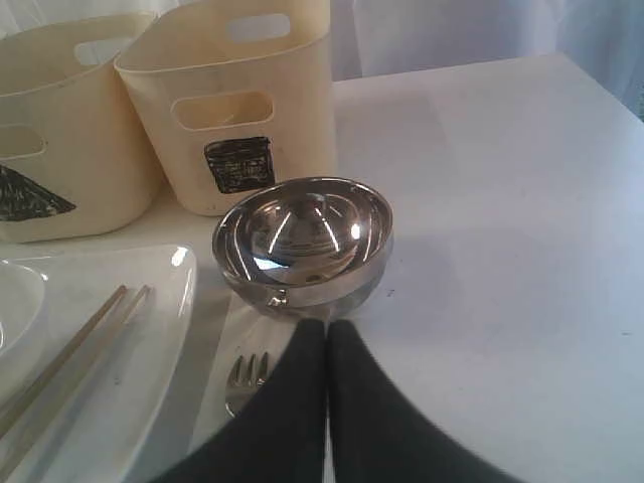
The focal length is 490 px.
Does the steel bowl at <303, 242> fall at a range of less than 80cm from the camera?
Yes.

Which lies at the greater depth: the surface at <606, 463> or the surface at <69, 277>?
The surface at <69, 277>.

how far apart the surface at <469, 165> and the steel bowl at <303, 242>
Roughly 22.0cm.

Estimate the camera's range to the surface at <499, 442>.
Roughly 27.0cm.

